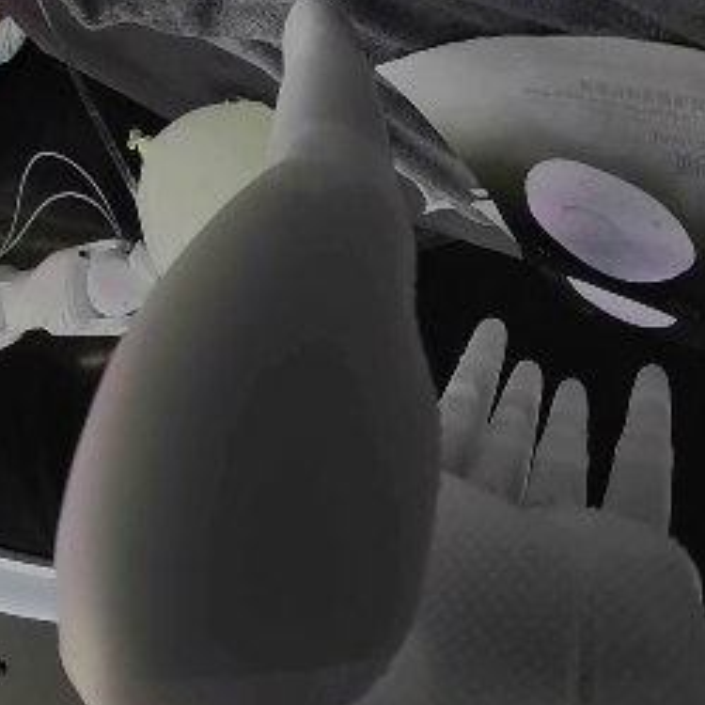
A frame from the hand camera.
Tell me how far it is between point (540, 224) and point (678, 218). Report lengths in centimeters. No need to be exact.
8 cm
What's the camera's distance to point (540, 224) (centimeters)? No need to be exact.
18 cm
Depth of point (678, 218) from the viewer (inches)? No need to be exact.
4 in
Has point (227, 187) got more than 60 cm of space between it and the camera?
no
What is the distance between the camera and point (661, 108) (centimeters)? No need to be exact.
7 cm
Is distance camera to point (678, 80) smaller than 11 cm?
yes
